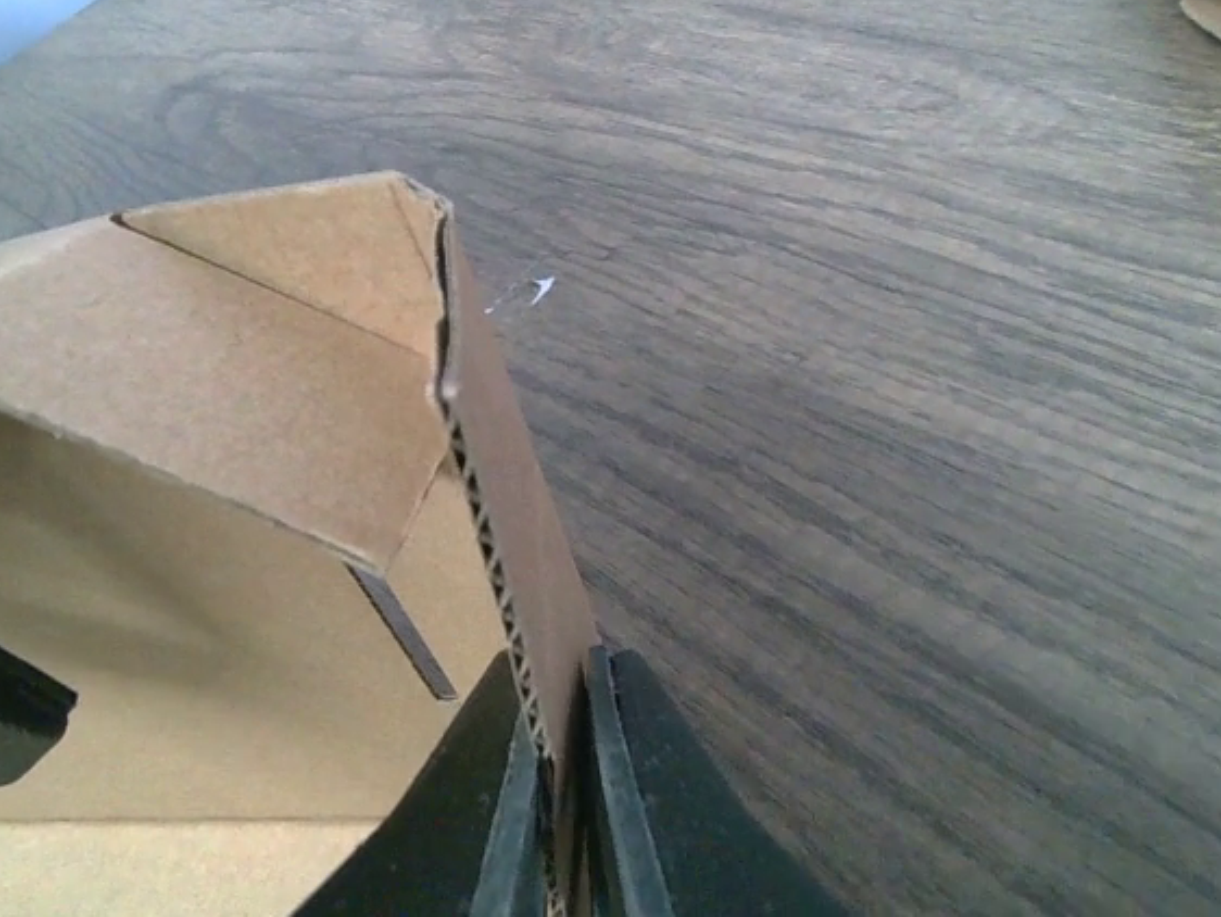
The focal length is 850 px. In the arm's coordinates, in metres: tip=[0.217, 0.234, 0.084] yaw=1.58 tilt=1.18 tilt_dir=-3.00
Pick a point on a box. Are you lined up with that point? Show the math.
Box: at (196, 450)
Spot straight below the gripper: (566, 701)
Offset right in the image ≈ -0.015 m
Offset up in the image ≈ 0.003 m
Image right, in the arm's axes = (cos(yaw), sin(yaw)) = (cos(1.58), sin(1.58)) = (-0.009, 1.000)
Image up, in the arm's axes = (-sin(yaw), cos(yaw)) = (-1.000, -0.009)
Move = offset right × image right + offset up × image up = -0.015 × (-0.009, 1.000) + 0.003 × (-1.000, -0.009) = (-0.003, -0.015) m
New position = tip + move = (0.217, 0.234) + (-0.003, -0.015) = (0.214, 0.219) m
Length of the move = √((-0.003)² + (-0.015)²) = 0.015 m
Lined up (within 0.02 m)? 0.015 < 0.02, so yes
